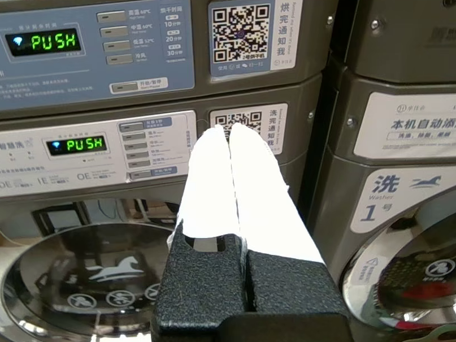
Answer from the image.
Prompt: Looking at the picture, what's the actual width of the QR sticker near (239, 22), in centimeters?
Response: 6.3 centimeters

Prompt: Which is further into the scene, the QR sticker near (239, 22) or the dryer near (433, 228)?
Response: the dryer

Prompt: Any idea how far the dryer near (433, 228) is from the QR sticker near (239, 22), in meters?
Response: 0.518 meters

